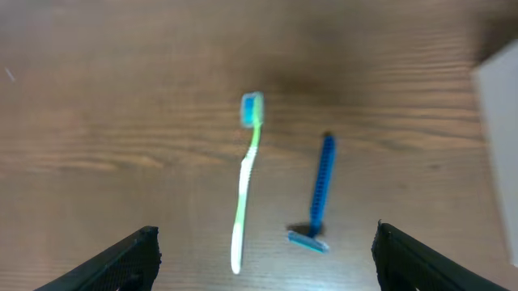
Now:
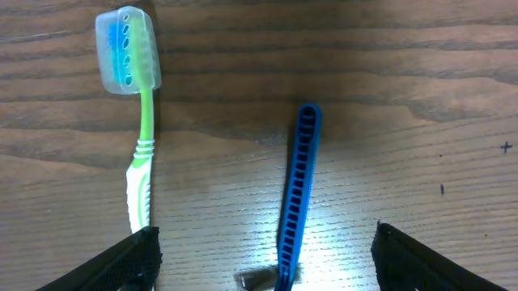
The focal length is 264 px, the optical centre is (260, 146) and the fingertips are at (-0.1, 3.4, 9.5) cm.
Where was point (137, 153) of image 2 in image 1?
[248, 153]
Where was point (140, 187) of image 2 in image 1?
[247, 169]
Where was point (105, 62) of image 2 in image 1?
[243, 113]
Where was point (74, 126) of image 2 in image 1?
[220, 140]
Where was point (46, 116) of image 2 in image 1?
[208, 135]
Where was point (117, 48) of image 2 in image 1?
[248, 108]
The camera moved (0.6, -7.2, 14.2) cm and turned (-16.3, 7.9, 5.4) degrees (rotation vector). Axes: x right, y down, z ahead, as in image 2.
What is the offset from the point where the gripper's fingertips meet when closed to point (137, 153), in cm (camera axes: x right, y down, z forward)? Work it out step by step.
Same point in image 1: (248, 153)
Lens distortion: small
With the camera's turn undone = (248, 153) rotated by (16.3, -7.9, -5.4) degrees = (207, 79)
Parallax in y = 79 - 153 = -74 px
Pixels from centre = 79 - 146 = -67 px
Depth = (focal length * move down - pixels from centre * move ahead) / parallax = (264 * (-7.2) - (-67) * 14.2) / (-74) = (-1900.8 - (-951.4)) / (-74) = -949.4 / (-74) = 12.8 cm
Right of the camera = (x - centre x) * depth / focal length = (137 - 260) * 12.8 / 264 = -6.0 cm
Down from the camera = (y - centre y) * depth / focal length = (153 - 146) * 12.8 / 264 = 0.3 cm
Offset = (right, down, depth) - fingertips = (-6.0, 0.3, 12.8) - (-0.1, 3.4, 9.5) = (-5.9, -3.1, 3.3) cm
Between the fingers? no
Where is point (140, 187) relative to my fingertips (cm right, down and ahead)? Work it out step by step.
Same point in image 1: (247, 169)
Lens distortion: small
With the camera's turn undone = (247, 169) rotated by (16.3, -7.9, -5.4) degrees = (208, 96)
Parallax in y = 96 - 187 = -91 px
Pixels from centre = 96 - 146 = -50 px
Depth = (focal length * move down - pixels from centre * move ahead) / parallax = (264 * (-7.2) - (-50) * 14.2) / (-91) = (-1900.8 - (-710)) / (-91) = -1190.8 / (-91) = 13.1 cm
Right of the camera = (x - centre x) * depth / focal length = (140 - 260) * 13.1 / 264 = -6.0 cm
Down from the camera = (y - centre y) * depth / focal length = (187 - 146) * 13.1 / 264 = 2.0 cm
Offset = (right, down, depth) - fingertips = (-6.0, 2.0, 13.1) - (-0.1, 3.4, 9.5) = (-5.9, -1.4, 3.6) cm
Between the fingers? no
